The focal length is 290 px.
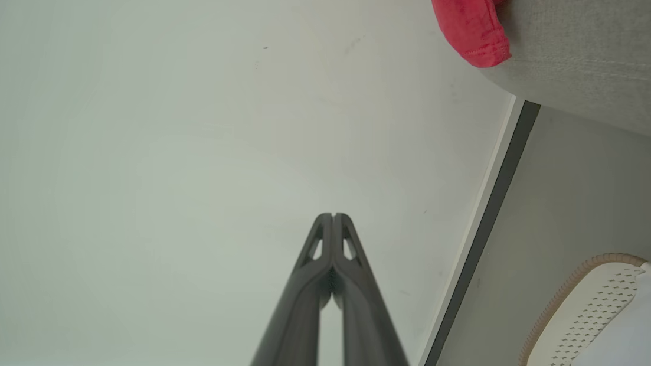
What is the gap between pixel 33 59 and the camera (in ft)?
1.91

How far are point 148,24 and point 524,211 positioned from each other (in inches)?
35.23

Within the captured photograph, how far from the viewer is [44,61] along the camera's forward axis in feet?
1.92

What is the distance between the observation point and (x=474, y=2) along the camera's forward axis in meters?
0.24

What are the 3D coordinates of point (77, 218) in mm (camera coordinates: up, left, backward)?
(-87, 618, -714)

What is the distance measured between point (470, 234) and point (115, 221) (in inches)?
35.50

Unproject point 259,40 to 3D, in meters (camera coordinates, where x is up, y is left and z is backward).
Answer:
(0.272, 0.126, -0.573)

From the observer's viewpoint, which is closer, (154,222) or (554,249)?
(554,249)

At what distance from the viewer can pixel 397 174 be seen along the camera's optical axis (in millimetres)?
671

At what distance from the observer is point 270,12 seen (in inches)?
21.86

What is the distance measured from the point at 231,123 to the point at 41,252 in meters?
0.65

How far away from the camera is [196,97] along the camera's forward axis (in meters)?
0.61

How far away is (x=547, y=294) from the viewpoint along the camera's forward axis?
0.56m

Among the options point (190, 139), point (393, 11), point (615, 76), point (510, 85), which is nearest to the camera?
point (615, 76)

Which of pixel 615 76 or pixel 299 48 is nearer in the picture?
pixel 615 76

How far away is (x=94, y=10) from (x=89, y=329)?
88.2 centimetres

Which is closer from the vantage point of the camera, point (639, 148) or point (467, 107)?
point (639, 148)

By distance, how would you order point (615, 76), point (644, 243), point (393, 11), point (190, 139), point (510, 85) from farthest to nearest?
point (190, 139), point (393, 11), point (644, 243), point (510, 85), point (615, 76)

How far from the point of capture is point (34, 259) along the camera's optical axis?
0.75 meters

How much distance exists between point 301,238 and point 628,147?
666 millimetres

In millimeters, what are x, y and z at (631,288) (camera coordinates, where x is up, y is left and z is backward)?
(-130, -379, -316)

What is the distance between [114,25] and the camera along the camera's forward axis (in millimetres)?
565

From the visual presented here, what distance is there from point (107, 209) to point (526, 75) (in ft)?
2.83
